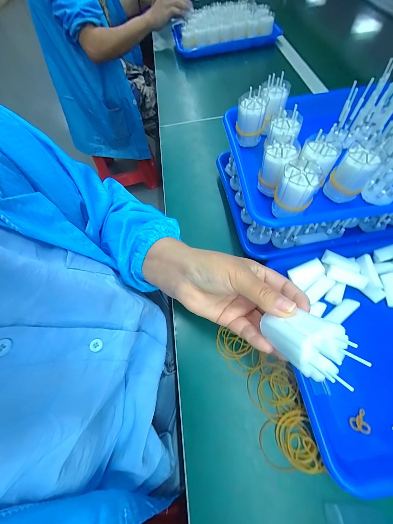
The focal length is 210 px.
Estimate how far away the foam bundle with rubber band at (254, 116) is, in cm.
31.4
